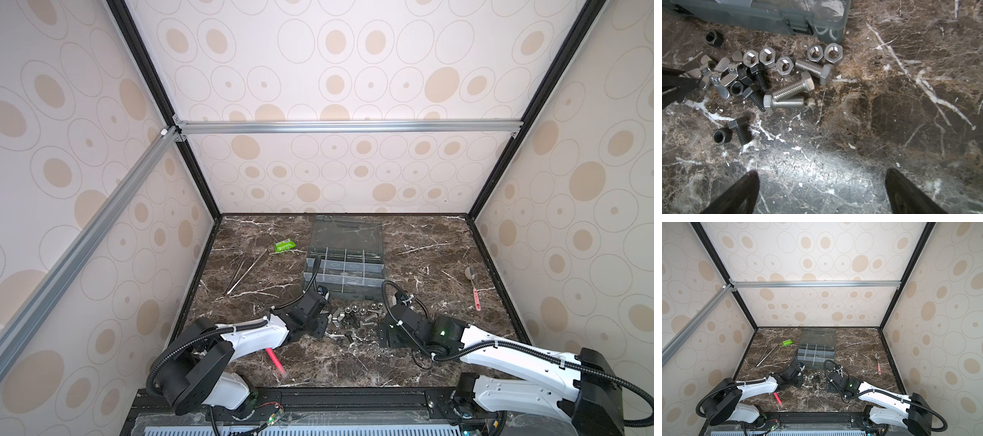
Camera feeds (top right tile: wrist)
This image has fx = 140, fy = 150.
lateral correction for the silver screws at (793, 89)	left
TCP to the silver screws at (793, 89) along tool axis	9 centimeters
